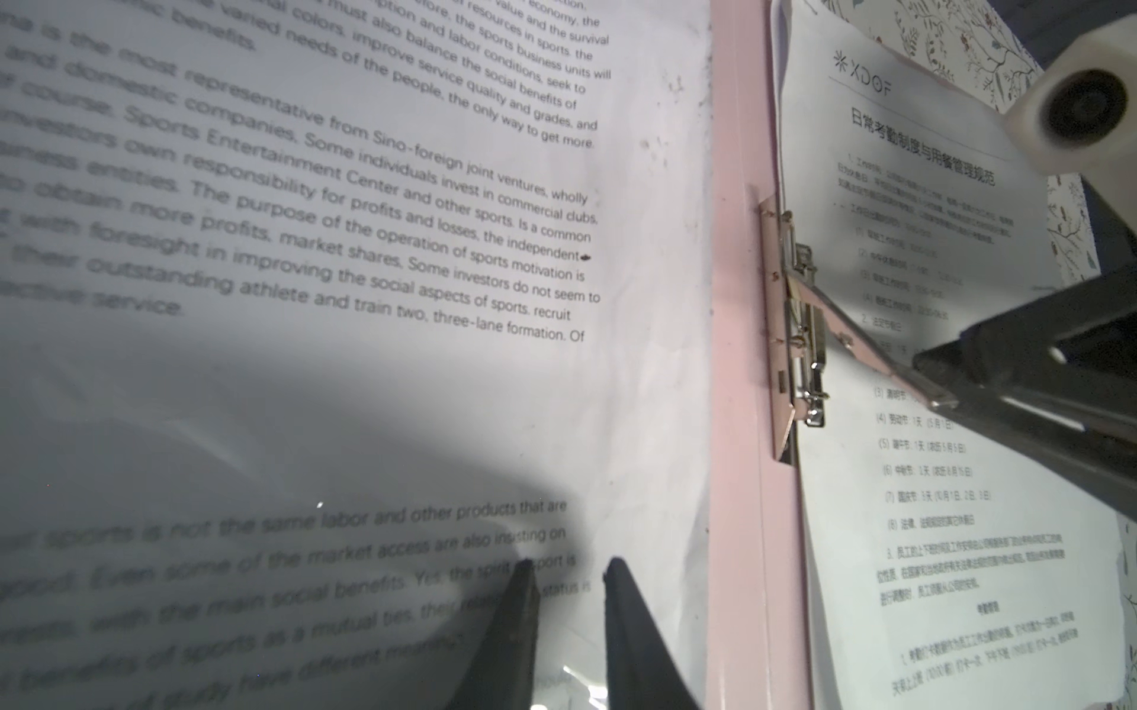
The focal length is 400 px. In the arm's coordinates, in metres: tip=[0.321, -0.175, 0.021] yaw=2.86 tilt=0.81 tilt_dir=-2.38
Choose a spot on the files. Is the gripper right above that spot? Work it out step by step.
Files: pixel (368, 247)
Where the gripper would land: (553, 578)
Error right in the picture ≈ -0.047 m
Error up in the picture ≈ 0.073 m
Picture right, in the arm's axes = (cos(yaw), sin(yaw)) = (cos(2.86), sin(2.86)) = (-0.961, 0.278)
Picture up, in the arm's axes = (-sin(yaw), cos(yaw)) = (-0.278, -0.961)
Move = error right × picture right + error up × picture up = -0.047 × (-0.961, 0.278) + 0.073 × (-0.278, -0.961) = (0.025, -0.083) m
New position = tip + move = (0.321, -0.175) + (0.025, -0.083) = (0.346, -0.258) m
Distance to move = √(0.025² + (-0.083)²) = 0.087 m
Lined up (within 0.02 m)? 0.087 ≥ 0.02, so no
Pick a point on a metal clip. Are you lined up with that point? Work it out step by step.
Metal clip: pixel (800, 344)
Where the gripper would land: (553, 578)
Error right in the picture ≈ 0.094 m
Error up in the picture ≈ 0.064 m
Picture right, in the arm's axes = (cos(yaw), sin(yaw)) = (cos(2.86), sin(2.86)) = (-0.961, 0.278)
Picture up, in the arm's axes = (-sin(yaw), cos(yaw)) = (-0.278, -0.961)
Move = error right × picture right + error up × picture up = 0.094 × (-0.961, 0.278) + 0.064 × (-0.278, -0.961) = (-0.108, -0.035) m
New position = tip + move = (0.321, -0.175) + (-0.108, -0.035) = (0.213, -0.210) m
Distance to move = √((-0.108)² + (-0.035)²) = 0.114 m
Lined up (within 0.02 m)? 0.114 ≥ 0.02, so no
